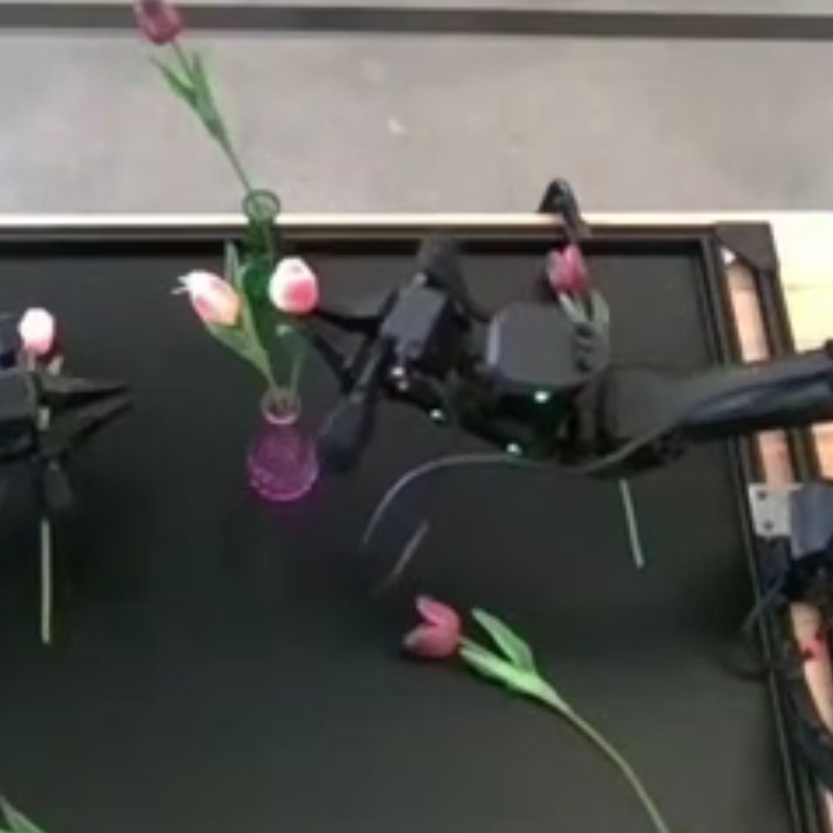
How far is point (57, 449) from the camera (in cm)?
94.3
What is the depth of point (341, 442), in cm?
75.5
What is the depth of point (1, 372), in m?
0.90
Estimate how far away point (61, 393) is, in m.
0.96
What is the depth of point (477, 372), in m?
0.78
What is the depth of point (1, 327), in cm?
96.4
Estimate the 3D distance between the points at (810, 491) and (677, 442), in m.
0.22
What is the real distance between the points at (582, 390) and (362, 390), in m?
0.15
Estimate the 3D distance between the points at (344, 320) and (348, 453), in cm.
11.0
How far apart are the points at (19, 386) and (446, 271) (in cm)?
35.3
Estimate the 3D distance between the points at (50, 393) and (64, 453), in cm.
5.4
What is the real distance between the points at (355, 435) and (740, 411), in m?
0.25
